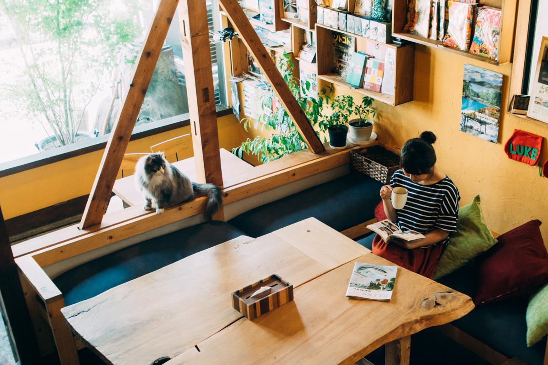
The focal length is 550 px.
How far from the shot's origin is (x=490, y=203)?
3443 mm

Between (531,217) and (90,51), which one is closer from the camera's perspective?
(531,217)

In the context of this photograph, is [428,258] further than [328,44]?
No

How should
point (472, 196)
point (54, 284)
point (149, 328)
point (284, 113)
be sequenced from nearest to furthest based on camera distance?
1. point (149, 328)
2. point (54, 284)
3. point (472, 196)
4. point (284, 113)

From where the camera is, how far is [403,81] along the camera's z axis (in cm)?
361

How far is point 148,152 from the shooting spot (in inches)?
203

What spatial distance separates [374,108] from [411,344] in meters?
1.85

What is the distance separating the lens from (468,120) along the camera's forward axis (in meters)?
3.38

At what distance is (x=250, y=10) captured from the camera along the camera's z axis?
4816mm

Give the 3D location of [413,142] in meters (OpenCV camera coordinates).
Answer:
(0.69, -0.20, 2.70)

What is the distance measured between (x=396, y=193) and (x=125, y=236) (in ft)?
5.47

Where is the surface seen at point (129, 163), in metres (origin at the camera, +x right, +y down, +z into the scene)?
(-1.09, -0.15, 4.12)

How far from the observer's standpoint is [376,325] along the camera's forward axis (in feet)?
7.04

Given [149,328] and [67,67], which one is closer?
[149,328]

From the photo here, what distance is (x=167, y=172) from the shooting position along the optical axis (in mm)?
3305

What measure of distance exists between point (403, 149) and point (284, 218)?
111cm

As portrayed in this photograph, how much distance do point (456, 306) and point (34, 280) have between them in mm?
2034

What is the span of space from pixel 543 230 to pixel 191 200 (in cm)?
214

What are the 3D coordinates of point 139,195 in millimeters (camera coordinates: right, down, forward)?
(-929, 93, 3771)

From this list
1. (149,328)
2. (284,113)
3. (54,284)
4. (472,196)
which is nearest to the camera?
(149,328)

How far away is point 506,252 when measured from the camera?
9.26 feet

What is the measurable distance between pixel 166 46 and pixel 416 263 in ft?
11.0

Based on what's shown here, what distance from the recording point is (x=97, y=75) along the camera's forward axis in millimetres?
4820
